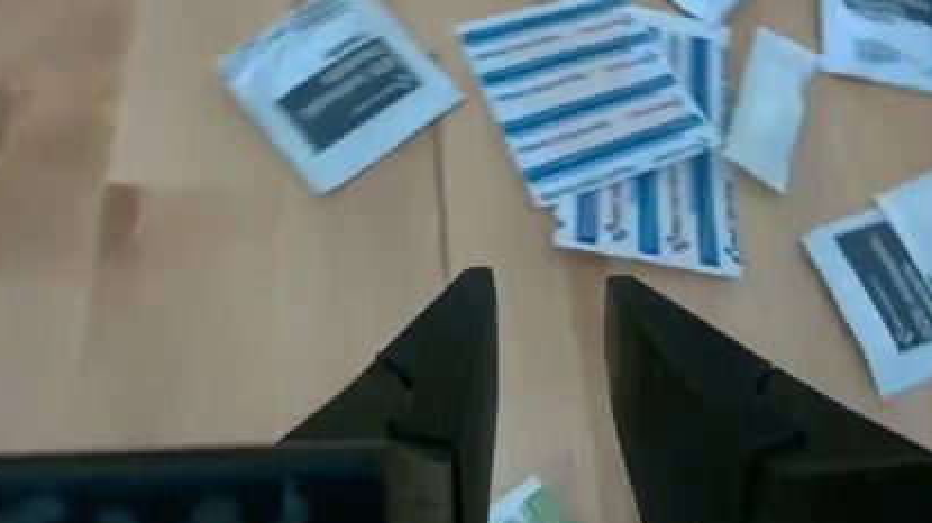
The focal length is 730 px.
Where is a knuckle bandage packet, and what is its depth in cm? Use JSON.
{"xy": [340, 88], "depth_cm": 20.4}
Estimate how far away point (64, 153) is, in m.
0.185
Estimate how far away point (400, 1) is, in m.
0.224
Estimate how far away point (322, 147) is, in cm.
19.7
